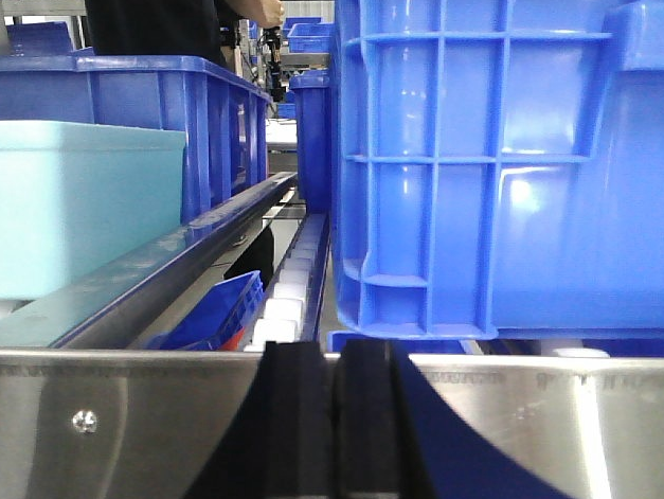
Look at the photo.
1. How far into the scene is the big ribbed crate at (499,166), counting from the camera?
9.7 in
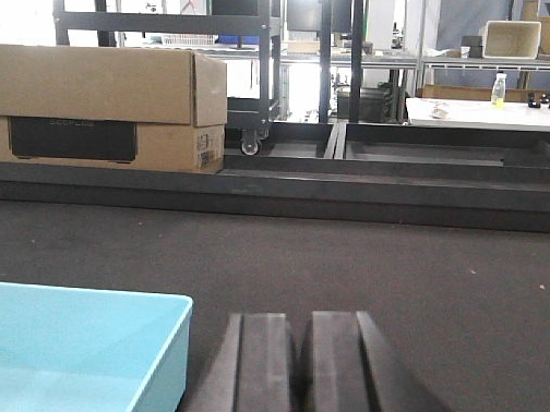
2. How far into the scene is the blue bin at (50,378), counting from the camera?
22.6 in
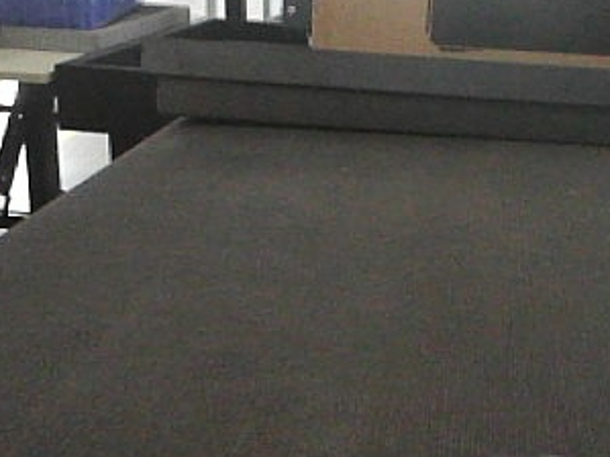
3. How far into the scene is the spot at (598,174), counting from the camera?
33.6 in
